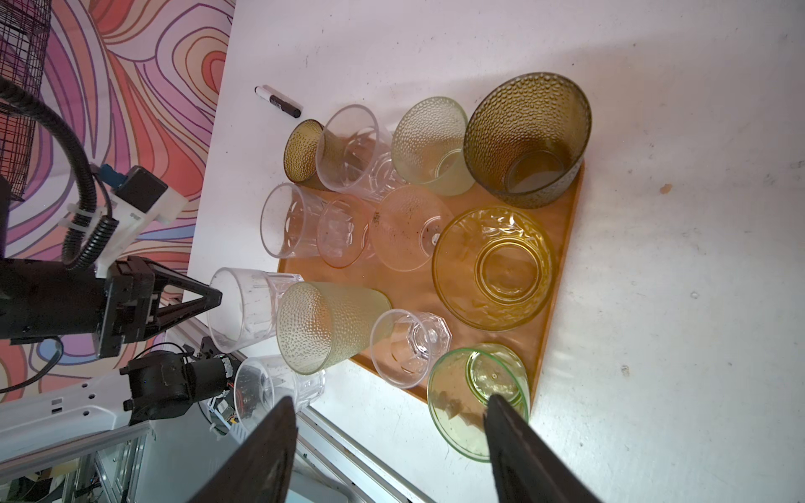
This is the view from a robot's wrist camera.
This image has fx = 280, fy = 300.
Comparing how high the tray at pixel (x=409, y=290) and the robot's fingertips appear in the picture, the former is higher.
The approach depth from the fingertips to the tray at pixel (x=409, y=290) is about 0.21 m.
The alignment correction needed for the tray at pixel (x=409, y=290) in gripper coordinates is 0.03 m to the right and 0.10 m down.
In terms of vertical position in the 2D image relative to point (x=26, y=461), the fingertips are further up.
